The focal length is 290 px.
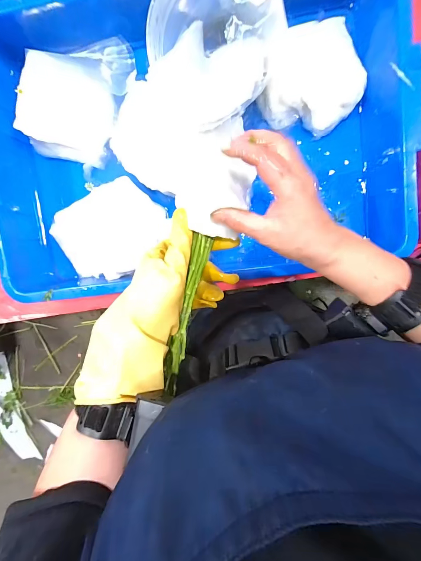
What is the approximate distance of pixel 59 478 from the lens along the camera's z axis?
0.263 m

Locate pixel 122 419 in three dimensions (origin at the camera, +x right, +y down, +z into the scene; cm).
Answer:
(-8.7, 13.8, 28.4)

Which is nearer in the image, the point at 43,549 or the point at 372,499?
the point at 372,499

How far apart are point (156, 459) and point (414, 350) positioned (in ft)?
0.625

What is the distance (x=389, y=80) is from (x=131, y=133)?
376 mm

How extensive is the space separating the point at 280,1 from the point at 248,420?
411 mm

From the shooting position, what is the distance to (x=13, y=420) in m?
1.522

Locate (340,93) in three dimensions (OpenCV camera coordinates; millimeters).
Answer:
(186, -268, 408)

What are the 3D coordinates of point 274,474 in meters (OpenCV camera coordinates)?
(0.031, 0.093, 0.137)

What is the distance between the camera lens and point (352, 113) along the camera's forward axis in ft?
1.429

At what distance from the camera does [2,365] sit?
58.12 inches

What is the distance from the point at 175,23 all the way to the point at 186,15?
0.070ft

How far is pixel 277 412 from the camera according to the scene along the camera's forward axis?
173 millimetres

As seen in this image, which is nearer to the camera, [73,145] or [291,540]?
[291,540]

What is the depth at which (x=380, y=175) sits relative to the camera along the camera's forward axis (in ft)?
1.371

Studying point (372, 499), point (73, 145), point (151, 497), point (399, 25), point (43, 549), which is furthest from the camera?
point (73, 145)

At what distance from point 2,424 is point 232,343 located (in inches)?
70.24

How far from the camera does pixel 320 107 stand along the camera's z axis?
0.419 meters

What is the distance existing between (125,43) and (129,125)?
118 millimetres

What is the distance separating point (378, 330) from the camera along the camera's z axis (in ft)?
0.959

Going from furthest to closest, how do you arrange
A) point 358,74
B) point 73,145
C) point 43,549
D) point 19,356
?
point 19,356 > point 73,145 > point 358,74 > point 43,549

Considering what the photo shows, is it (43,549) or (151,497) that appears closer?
(151,497)

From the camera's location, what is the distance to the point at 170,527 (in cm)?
14.2
